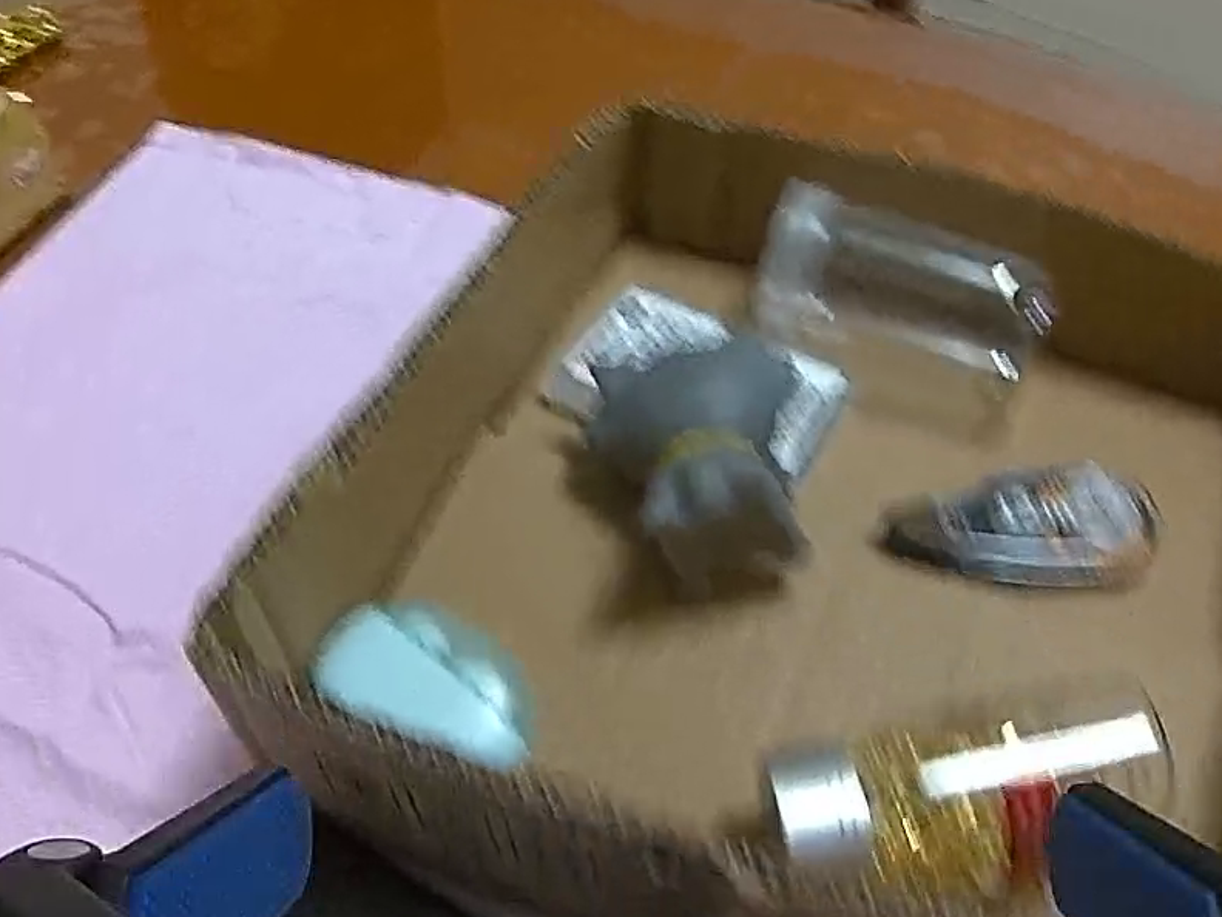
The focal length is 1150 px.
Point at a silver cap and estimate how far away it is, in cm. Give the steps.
Position in the image: (820, 800)
Opposite edges: (777, 819), (866, 795)
Size in the image = √((866 - 777)² + (819 - 795)²) = 92 px
Actual size ≈ 2.0 cm
Depth = focal length · actual size / size in the image = 1150 · 2.0 / 92 = 25.0 cm
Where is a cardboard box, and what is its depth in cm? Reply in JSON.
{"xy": [1198, 375], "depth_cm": 37.5}
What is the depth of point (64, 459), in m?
0.352
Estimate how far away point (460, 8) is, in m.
0.550
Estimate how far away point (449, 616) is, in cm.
29.0
